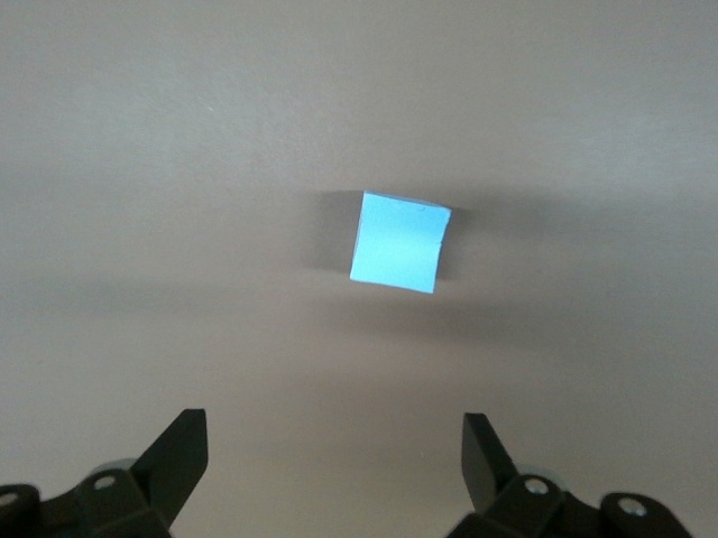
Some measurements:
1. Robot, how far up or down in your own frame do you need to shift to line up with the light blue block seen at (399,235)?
up: 7.6 cm
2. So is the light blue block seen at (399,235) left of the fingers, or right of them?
right
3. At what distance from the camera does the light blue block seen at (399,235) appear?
about 28.8 cm
